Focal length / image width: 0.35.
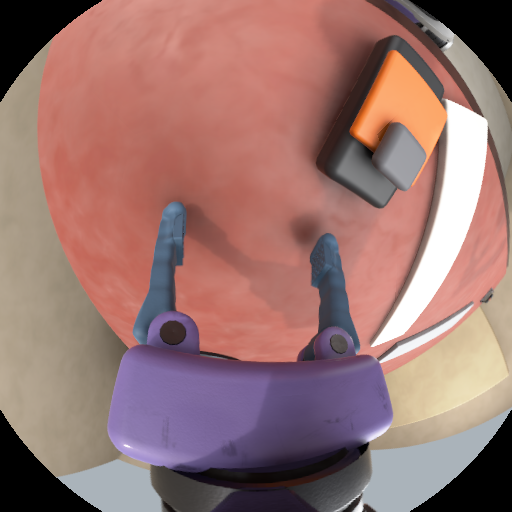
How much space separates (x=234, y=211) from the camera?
13.6 cm

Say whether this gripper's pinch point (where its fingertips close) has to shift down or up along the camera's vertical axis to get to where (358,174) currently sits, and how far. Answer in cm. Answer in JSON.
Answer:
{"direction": "up", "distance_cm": 3.0}

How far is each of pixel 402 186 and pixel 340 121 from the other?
0.175ft

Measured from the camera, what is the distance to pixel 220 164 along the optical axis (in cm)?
11.2

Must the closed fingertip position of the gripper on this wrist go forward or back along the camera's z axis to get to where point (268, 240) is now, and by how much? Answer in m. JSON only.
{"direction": "forward", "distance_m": 0.020}

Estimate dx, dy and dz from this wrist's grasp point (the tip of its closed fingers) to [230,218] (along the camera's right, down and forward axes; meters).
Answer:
(-0.018, -0.011, 0.005)

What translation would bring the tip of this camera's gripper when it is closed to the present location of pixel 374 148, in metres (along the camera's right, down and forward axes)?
(0.066, -0.039, -0.065)

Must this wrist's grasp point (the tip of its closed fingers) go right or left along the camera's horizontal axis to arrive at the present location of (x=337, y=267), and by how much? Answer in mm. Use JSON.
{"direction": "right", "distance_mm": 56}

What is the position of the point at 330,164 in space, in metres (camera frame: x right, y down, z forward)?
(0.043, -0.052, 0.088)

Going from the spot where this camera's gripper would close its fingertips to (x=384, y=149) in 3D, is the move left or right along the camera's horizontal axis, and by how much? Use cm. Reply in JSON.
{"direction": "right", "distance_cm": 6.5}

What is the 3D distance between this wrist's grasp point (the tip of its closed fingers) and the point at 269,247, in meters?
0.031

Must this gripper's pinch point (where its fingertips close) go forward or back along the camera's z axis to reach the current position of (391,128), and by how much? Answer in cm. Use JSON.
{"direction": "back", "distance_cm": 7.9}

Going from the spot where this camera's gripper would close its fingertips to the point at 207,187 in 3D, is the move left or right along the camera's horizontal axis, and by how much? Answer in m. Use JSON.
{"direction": "left", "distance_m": 0.034}

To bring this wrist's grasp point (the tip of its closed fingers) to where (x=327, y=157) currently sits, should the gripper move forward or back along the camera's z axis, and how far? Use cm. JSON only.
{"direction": "back", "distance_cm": 4.5}

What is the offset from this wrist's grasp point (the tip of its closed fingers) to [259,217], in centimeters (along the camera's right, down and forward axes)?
(0.5, -1.2, 0.6)

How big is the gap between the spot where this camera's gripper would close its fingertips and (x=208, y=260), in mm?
59

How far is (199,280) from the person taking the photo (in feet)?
0.610

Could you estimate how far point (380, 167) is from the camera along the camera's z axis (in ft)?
0.222

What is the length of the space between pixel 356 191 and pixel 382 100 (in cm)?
6.1

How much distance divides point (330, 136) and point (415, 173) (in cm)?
5.7
